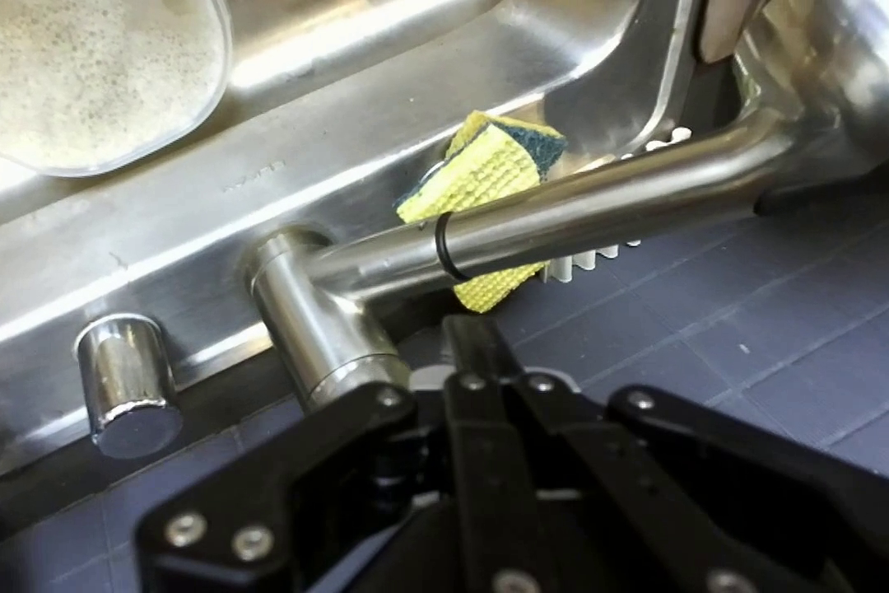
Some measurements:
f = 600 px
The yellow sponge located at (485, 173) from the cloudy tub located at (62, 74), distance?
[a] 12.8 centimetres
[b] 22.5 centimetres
b
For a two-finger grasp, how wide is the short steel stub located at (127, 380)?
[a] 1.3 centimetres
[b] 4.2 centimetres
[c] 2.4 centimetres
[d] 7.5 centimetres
b
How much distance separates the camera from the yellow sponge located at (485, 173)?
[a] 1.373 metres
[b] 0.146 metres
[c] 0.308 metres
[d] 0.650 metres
c
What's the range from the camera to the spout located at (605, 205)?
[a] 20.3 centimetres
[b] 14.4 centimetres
a
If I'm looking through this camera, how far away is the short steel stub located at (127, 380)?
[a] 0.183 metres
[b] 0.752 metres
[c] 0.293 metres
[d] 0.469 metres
c
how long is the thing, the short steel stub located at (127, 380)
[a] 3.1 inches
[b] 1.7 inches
a
